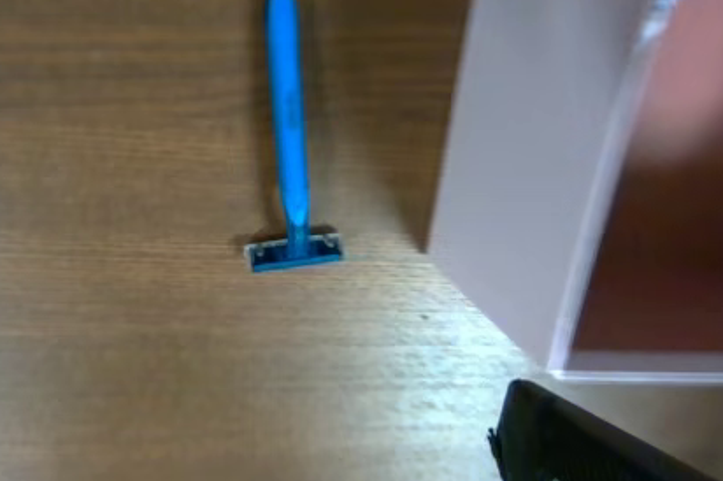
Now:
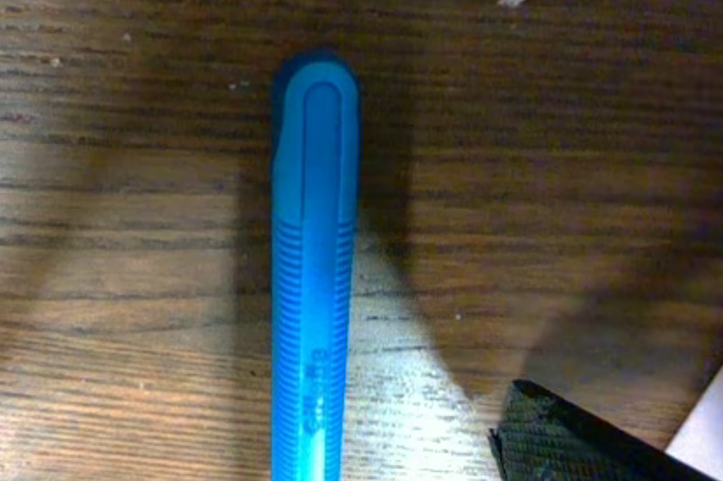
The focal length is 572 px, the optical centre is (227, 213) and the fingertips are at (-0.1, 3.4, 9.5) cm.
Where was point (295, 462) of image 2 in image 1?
[288, 148]
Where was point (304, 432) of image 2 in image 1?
[290, 132]
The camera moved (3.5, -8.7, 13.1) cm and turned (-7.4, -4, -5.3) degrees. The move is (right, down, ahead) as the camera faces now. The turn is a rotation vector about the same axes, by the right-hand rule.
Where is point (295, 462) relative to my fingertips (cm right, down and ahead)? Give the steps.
Match in image 1: (288, 148)
Lens distortion: small
With the camera's turn undone = (288, 148) rotated by (7.4, 4, 5.3) degrees = (340, 79)
Disparity in y = 79 − 462 = -383 px
Pixels from centre = 79 − 213 = -134 px
Depth = (focal length × move down − pixels from centre × move ahead) ÷ disparity = (572 × (-8.7) − (-134) × 13.1) ÷ (-383) = (-4976.4 − (-1755.4)) ÷ (-383) = -3221 ÷ (-383) = 8.4 cm
Right of the camera = (x − centre x) × depth ÷ focal length = (295 − 227) × 8.4 ÷ 572 = 1.0 cm
Down from the camera = (y − centre y) × depth ÷ focal length = (462 − 213) × 8.4 ÷ 572 = 3.7 cm
From the fingertips = (right, down, depth) − fingertips = (1.0, 3.7, 8.4) − (-0.1, 3.4, 9.5) = (1.1, 0.3, -1.1) cm
Would the fingertips close on that exact spot? yes
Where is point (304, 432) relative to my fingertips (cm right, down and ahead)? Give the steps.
Match in image 1: (290, 132)
Lens distortion: small
With the camera's turn undone = (290, 132) rotated by (7.4, 4, 5.3) degrees = (344, 62)
Disparity in y = 62 − 432 = -370 px
Pixels from centre = 62 − 213 = -151 px
Depth = (focal length × move down − pixels from centre × move ahead) ÷ disparity = (572 × (-8.7) − (-151) × 13.1) ÷ (-370) = (-4976.4 − (-1978.1)) ÷ (-370) = -2998.3 ÷ (-370) = 8.1 cm
Right of the camera = (x − centre x) × depth ÷ focal length = (304 − 227) × 8.1 ÷ 572 = 1.1 cm
Down from the camera = (y − centre y) × depth ÷ focal length = (432 − 213) × 8.1 ÷ 572 = 3.1 cm
From the fingertips = (right, down, depth) − fingertips = (1.1, 3.1, 8.1) − (-0.1, 3.4, 9.5) = (1.2, -0.3, -1.4) cm
Would the fingertips close on that exact spot? yes
